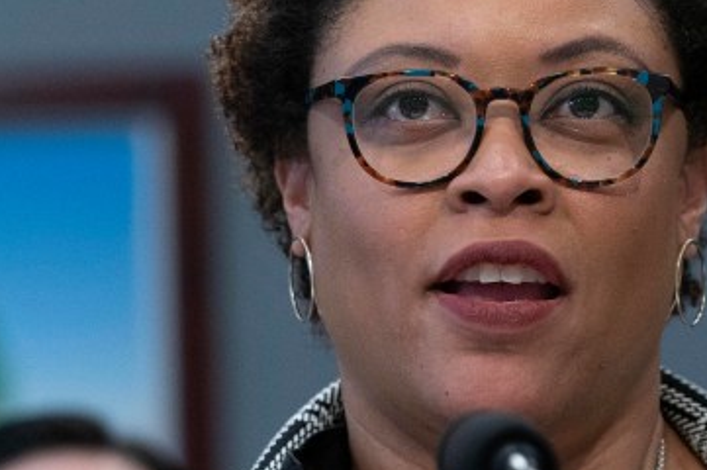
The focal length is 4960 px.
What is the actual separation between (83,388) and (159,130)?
14.4 inches

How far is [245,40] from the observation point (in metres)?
3.91

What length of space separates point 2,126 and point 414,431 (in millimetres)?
3188

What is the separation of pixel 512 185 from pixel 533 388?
163mm

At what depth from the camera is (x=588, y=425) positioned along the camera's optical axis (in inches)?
143

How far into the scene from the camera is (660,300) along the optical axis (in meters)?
3.65

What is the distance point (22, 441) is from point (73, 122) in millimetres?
1149

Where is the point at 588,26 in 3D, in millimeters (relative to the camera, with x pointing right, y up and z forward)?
(170, 151, 3591)

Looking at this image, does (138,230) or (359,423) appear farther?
(138,230)

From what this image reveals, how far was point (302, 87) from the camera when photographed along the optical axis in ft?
12.5

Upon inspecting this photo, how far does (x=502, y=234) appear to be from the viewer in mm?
3419

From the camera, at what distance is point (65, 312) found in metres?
6.72

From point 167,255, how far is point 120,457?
1.12m

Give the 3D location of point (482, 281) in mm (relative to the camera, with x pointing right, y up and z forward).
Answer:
(90, -32, 3444)

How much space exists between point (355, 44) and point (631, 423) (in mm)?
356

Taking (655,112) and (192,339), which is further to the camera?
(192,339)

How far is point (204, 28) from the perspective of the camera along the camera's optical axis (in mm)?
6838

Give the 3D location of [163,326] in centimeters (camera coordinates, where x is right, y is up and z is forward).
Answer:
(-26, -12, 672)

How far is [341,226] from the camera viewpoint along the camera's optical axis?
3.58m

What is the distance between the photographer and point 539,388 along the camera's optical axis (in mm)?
3487

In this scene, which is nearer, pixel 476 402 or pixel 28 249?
pixel 476 402
